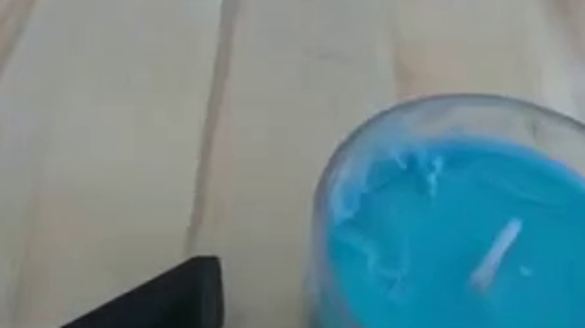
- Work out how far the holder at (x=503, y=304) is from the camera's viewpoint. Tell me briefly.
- 8.0 centimetres.
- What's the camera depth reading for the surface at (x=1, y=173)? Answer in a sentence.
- Its depth is about 14.2 centimetres.
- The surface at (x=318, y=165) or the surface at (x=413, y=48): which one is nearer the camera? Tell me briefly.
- The surface at (x=318, y=165), it seems.
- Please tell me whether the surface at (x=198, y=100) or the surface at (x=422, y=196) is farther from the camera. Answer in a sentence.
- The surface at (x=198, y=100) is farther.
